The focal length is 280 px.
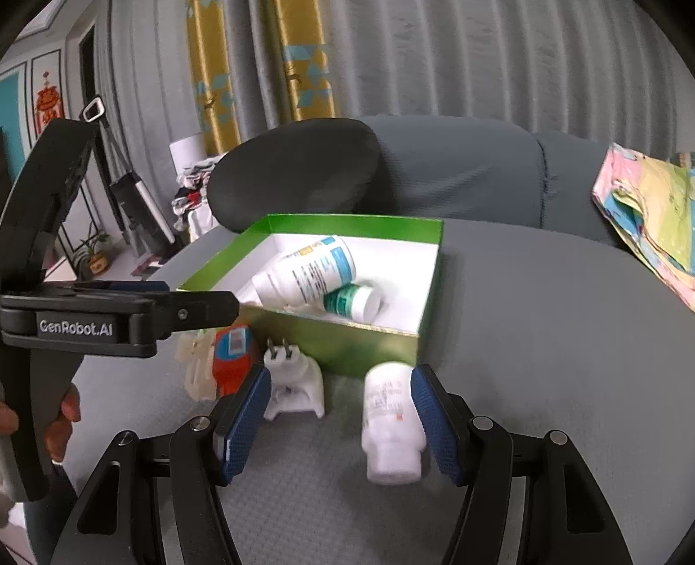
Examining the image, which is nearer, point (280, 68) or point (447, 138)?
point (447, 138)

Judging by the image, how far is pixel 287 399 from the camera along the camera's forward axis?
8.06 inches

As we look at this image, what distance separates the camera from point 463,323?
10.11 inches

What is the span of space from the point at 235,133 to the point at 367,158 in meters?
0.855

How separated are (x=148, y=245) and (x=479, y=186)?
1.380 m

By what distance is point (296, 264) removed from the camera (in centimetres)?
23.8

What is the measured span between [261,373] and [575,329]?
295 mm

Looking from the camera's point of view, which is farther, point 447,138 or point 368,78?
point 368,78

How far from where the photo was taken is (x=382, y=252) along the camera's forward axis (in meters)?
0.351

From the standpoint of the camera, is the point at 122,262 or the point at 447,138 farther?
the point at 122,262

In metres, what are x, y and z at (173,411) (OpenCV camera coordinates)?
(-0.174, 0.127, 0.215)

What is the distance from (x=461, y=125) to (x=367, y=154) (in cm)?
28.2

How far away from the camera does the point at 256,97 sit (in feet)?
2.728

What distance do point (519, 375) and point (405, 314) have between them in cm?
13.1

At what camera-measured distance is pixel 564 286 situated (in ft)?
0.884

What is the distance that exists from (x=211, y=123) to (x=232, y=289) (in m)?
1.033

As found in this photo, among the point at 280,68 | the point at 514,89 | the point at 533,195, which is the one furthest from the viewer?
the point at 280,68

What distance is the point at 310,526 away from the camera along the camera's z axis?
0.124 meters

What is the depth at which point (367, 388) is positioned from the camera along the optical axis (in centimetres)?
17.9

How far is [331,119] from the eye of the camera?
514 millimetres

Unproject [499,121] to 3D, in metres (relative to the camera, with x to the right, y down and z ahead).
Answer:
(0.340, -0.365, 0.477)

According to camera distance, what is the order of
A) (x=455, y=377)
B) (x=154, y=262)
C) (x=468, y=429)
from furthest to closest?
(x=154, y=262) > (x=455, y=377) > (x=468, y=429)

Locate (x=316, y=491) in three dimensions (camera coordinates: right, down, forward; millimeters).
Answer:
(-20, 139, 146)
